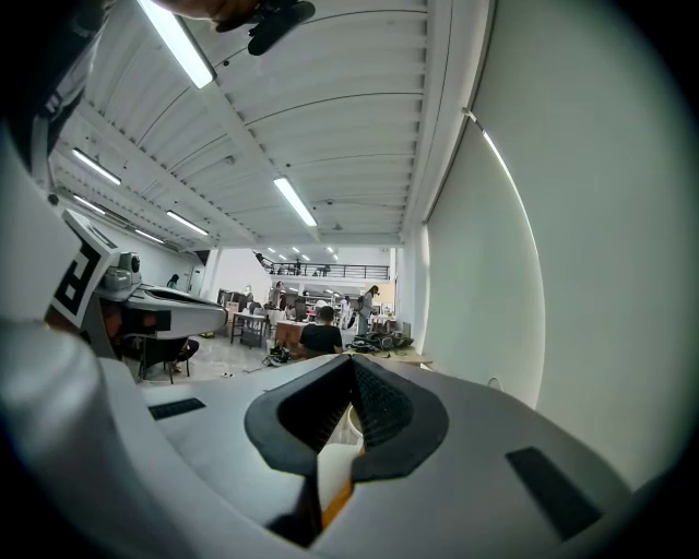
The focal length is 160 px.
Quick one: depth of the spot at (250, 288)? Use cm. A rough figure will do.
approximately 425 cm
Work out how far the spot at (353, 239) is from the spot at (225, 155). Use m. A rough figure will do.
approximately 2.70 m
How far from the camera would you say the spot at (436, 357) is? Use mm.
approximately 1605 mm
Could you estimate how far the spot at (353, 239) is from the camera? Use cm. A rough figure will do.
approximately 354 cm
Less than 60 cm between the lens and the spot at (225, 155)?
nope
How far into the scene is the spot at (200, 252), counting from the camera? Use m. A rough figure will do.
approximately 4.20 m
